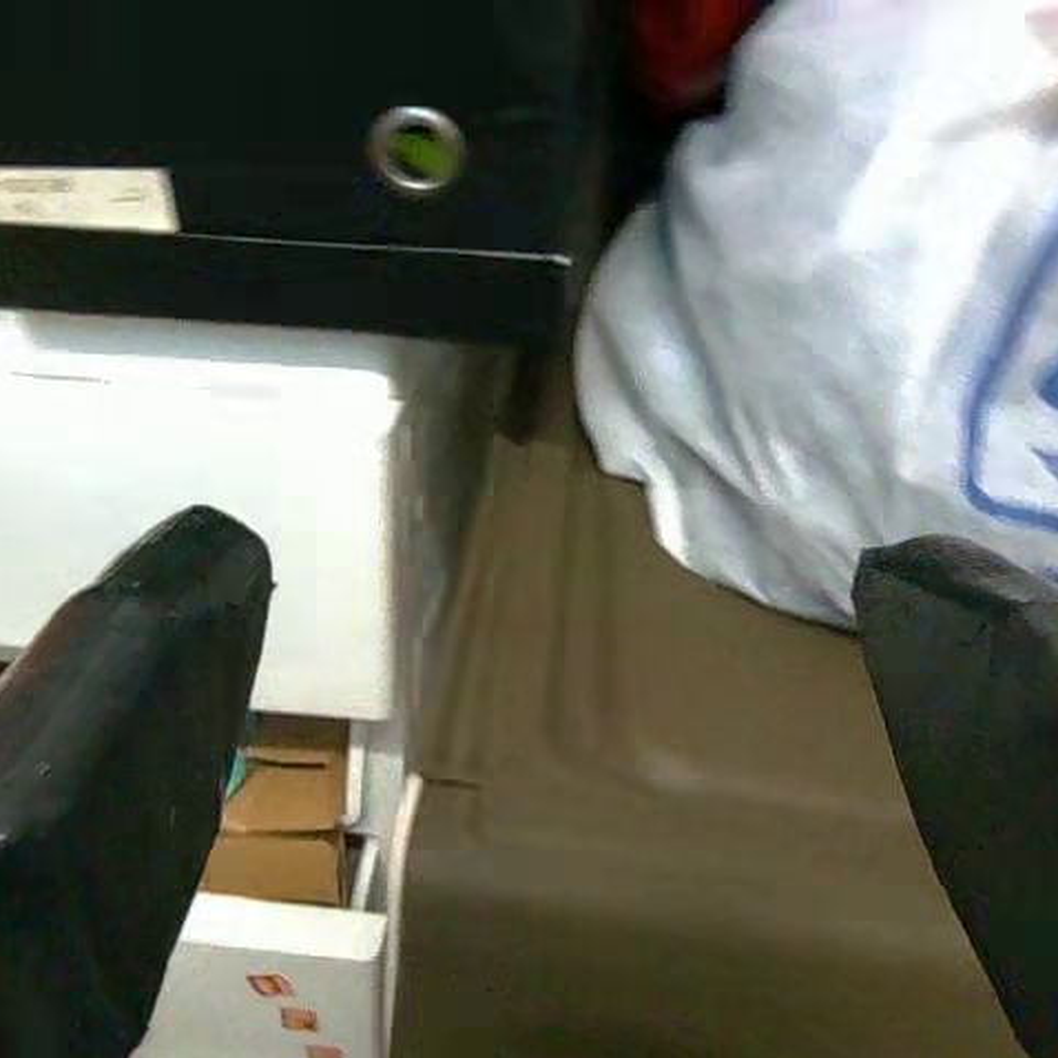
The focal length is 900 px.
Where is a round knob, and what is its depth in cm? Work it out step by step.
Position in the image: (417, 142)
Edges: (370, 151), (465, 151)
Apparent size = 465 - 370 = 95 px
True size ≈ 2.9 cm
Depth = focal length · true size / apparent size = 900 · 2.9 / 95 = 27.5 cm
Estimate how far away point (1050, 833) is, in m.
0.068
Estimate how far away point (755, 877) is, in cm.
20.8
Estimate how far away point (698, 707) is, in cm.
25.8
